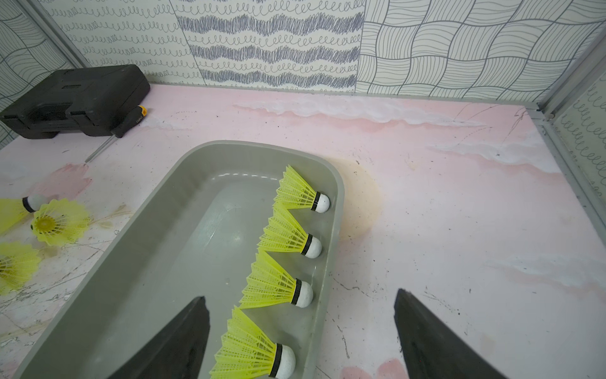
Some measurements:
1. Given the spot at [347, 181] and the spot at [377, 299], return the one farther from the camera.
The spot at [347, 181].
2. What's the range from the camera to the spot at [311, 319]?
24.0 cm.
3. So is the spot at [281, 243] further from the camera than 19 cm, would you say? True or false?
True.
4. Of the spot at [70, 253] and the spot at [371, 361], which lies nearer to the camera?
The spot at [371, 361].
